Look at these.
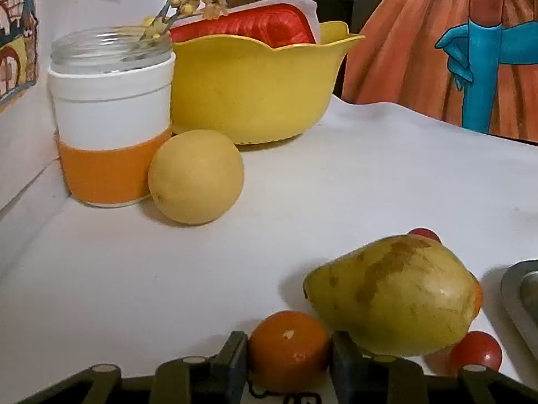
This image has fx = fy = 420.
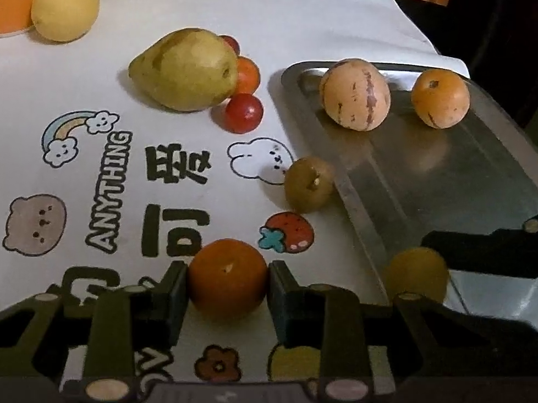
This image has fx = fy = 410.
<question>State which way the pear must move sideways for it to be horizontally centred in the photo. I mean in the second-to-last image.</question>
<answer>Left</answer>
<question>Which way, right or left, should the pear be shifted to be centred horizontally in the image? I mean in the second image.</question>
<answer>Right</answer>
